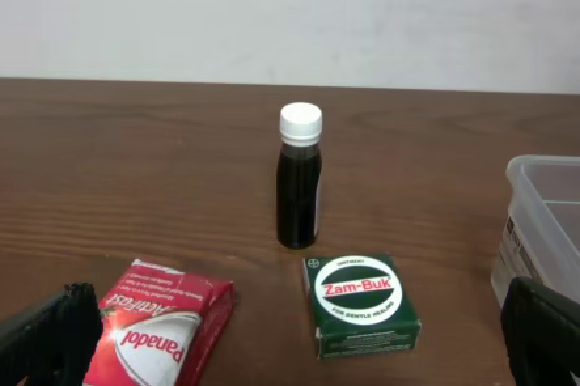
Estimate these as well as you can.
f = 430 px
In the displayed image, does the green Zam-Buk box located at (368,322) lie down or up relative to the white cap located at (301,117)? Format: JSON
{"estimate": "down"}

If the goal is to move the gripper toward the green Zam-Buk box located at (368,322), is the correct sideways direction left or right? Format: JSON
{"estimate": "right"}

